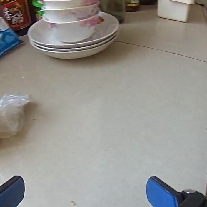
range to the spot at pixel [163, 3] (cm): 54.5
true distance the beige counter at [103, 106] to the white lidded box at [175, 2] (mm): 406
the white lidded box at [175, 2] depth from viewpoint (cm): 52.8
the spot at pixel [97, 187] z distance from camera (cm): 21.7
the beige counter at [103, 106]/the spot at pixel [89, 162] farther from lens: beige counter at [103, 106]
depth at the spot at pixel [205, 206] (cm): 8.5
